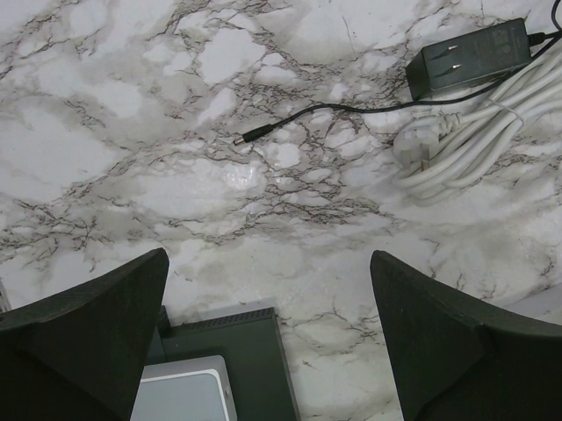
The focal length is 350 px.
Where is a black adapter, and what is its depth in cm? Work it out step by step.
Position in the image: (480, 56)
Edges: (461, 36), (475, 83)
Apparent span = sqrt((475 - 461)**2 + (83 - 36)**2) = 49 px
Real span ~ 3.5 cm
Distance = focal length * real span / apparent span = 350 * 3.5 / 49 = 25.0 cm
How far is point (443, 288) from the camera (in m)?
0.099
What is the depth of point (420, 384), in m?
0.096
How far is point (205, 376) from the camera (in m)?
0.276
